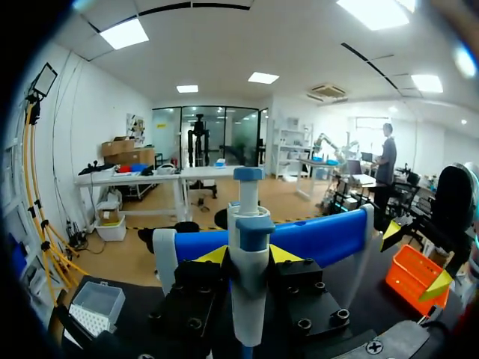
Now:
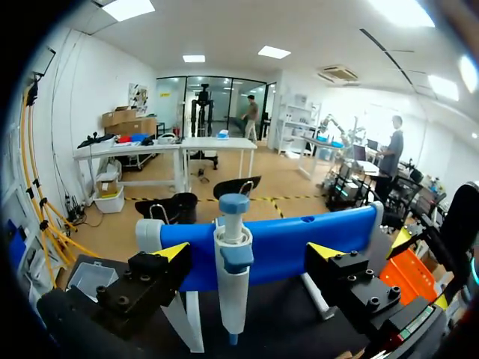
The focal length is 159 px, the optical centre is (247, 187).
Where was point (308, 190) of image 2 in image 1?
[309, 211]
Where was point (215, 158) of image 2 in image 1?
[214, 187]
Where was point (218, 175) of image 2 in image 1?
[218, 203]
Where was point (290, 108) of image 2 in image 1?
[284, 132]
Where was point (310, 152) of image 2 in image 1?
[307, 173]
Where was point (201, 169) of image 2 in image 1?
[201, 198]
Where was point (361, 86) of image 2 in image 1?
[349, 101]
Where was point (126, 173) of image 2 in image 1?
[127, 203]
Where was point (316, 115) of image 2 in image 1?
[309, 136]
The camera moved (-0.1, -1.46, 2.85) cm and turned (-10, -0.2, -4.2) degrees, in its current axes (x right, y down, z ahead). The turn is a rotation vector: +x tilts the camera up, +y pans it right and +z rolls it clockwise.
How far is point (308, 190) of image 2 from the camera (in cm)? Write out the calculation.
Same point in image 1: (309, 211)
Lens distortion: small
Without the rotation = (309, 211) rotated by (10, 0.2, 4.2) degrees = (308, 188)
Disparity in y = 188 − 190 = -2 px, too small to triangulate
Depth by eye ≈ 256.7 cm
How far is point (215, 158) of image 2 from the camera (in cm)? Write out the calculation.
Same point in image 1: (214, 187)
Lens distortion: small
Without the rotation = (214, 187) rotated by (10, 0.2, 4.2) degrees = (215, 157)
Disparity in y = 157 − 158 = -1 px, too small to triangulate
Depth by eye ≈ 292.9 cm
